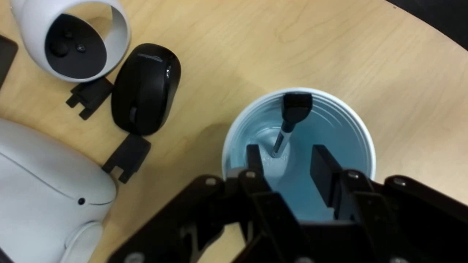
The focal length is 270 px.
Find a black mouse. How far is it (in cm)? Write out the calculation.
Position in the image: (148, 77)
Edge pixels: (130, 132), (159, 45)
Size in pixels = sqrt((159 - 130)^2 + (132 - 45)^2) = 92 px
True size ≈ 9.4 cm
Depth = focal length * true size / size in pixels = 270 * 9.4 / 92 = 27.6 cm
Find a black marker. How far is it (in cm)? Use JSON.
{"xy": [296, 107], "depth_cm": 17.1}
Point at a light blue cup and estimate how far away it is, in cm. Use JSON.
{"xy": [332, 128], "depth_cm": 19.7}
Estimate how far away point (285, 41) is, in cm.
29.9
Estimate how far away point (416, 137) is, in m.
0.288
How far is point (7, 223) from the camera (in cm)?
20.0
